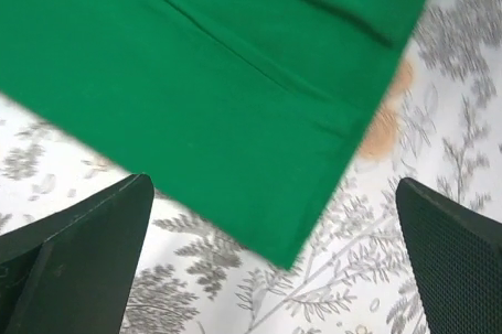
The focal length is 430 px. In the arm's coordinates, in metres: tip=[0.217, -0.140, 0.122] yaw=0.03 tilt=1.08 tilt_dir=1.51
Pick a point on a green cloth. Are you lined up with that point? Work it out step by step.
Green cloth: at (209, 20)
Spot straight below the gripper: (244, 199)
Error right in the image: about -0.024 m
Error up in the image: about 0.108 m
Image right, in the arm's axes = (cos(yaw), sin(yaw)) = (cos(0.03), sin(0.03)) = (1.000, 0.030)
Image up, in the arm's axes = (-sin(yaw), cos(yaw)) = (-0.030, 1.000)
Move = error right * image right + error up * image up = -0.024 * (1.000, 0.030) + 0.108 * (-0.030, 1.000) = (-0.027, 0.107) m
Goal = tip + move = (0.217, -0.140) + (-0.027, 0.107) = (0.190, -0.033) m
Distance to move = sqrt((-0.027)^2 + 0.107^2) = 0.110 m
Lined up (within 0.02 m)? 0.110 >= 0.02, so no
